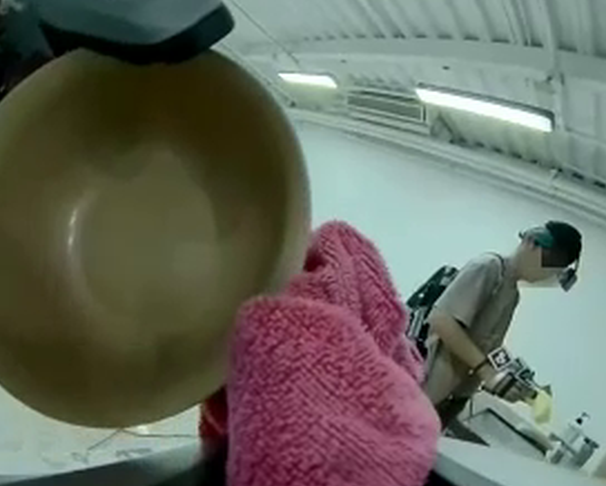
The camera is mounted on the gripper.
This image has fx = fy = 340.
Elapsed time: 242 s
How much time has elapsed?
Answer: 242 s
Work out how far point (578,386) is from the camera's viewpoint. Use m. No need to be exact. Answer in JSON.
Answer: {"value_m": 2.2}
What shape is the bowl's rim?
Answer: The bowl's rim is round.
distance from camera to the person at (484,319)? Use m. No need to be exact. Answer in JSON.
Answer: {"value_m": 1.2}
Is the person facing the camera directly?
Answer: No, the person is turned to the side and looking down.
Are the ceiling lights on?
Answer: Yes, the ceiling lights are on.
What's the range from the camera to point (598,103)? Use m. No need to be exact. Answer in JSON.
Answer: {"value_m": 1.8}
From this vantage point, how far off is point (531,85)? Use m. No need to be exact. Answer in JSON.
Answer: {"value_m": 2.2}
